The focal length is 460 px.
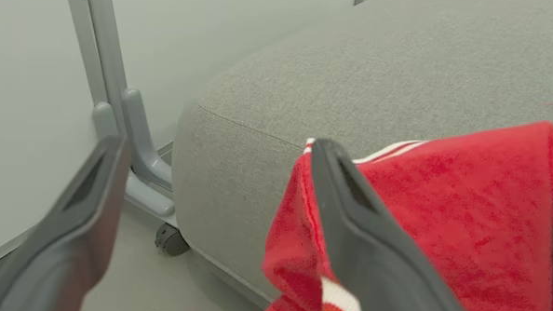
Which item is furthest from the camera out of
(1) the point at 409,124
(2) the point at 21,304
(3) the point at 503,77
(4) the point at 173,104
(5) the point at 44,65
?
(4) the point at 173,104

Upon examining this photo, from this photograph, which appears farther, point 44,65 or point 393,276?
point 44,65

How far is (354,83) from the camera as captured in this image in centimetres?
53.9

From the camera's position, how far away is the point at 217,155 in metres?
0.54

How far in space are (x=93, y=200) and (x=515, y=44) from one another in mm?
637

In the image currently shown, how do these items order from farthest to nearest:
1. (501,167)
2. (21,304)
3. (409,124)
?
(409,124) > (501,167) > (21,304)

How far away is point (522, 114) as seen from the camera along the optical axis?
0.47 metres

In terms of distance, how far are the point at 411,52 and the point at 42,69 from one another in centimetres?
52.9

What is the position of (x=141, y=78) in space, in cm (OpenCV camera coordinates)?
(-25.3, -14.4, 82.7)

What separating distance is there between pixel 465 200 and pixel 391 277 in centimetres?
8.1

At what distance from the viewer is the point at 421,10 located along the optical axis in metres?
0.72

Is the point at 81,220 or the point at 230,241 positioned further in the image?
the point at 230,241

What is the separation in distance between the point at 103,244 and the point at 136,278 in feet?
2.34

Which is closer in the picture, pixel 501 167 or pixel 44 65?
pixel 501 167

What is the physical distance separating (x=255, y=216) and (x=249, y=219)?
0.037ft

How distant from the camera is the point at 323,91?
53.3 cm

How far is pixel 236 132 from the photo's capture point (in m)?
0.53

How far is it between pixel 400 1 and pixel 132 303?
647mm

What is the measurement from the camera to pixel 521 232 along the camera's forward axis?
0.459ft

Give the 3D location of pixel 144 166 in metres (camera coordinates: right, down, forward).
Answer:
(-0.254, 0.021, 0.863)

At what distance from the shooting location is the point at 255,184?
0.51 m

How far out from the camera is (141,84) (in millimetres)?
832

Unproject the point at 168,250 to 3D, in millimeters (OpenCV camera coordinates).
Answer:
(-183, 162, 775)
